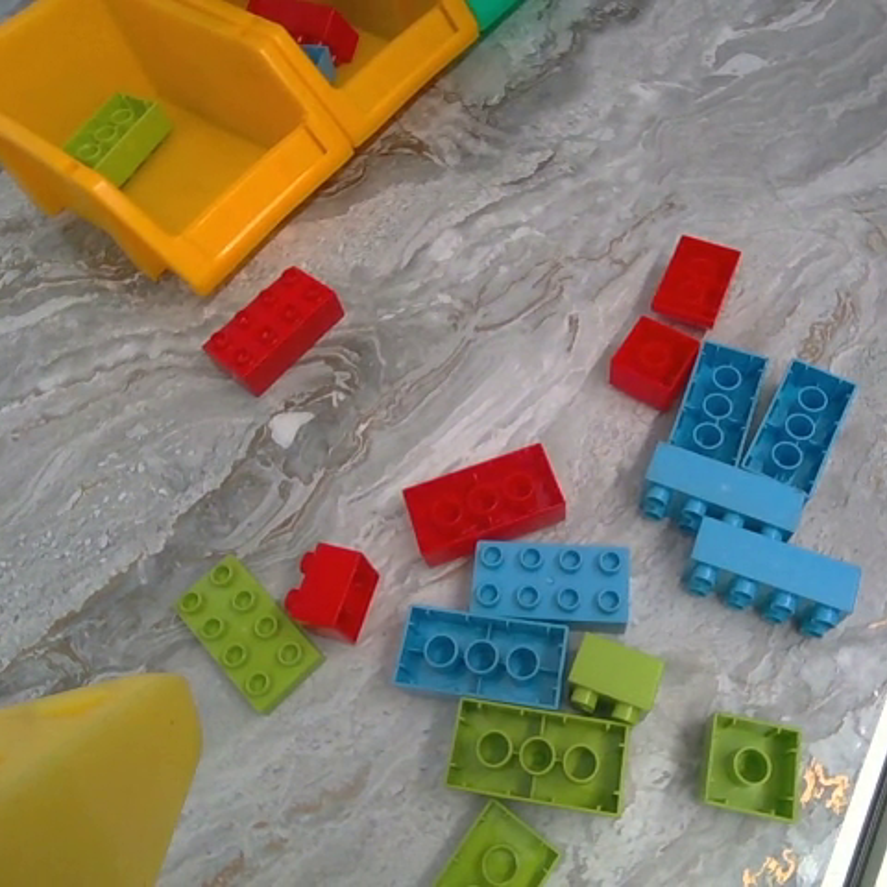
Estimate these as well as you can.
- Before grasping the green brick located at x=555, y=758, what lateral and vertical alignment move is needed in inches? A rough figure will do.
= 0 right / 6 down
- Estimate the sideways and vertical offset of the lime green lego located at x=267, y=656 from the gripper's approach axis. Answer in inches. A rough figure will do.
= 5 left / 5 down
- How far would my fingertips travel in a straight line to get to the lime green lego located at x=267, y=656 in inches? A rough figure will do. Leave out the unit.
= 9
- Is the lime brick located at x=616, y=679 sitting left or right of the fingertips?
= right
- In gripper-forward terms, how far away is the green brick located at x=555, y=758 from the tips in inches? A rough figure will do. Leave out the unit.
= 5
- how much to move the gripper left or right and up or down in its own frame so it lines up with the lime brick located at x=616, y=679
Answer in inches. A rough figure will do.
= 1 right / 5 down
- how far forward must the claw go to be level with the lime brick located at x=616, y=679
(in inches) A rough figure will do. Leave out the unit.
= 5
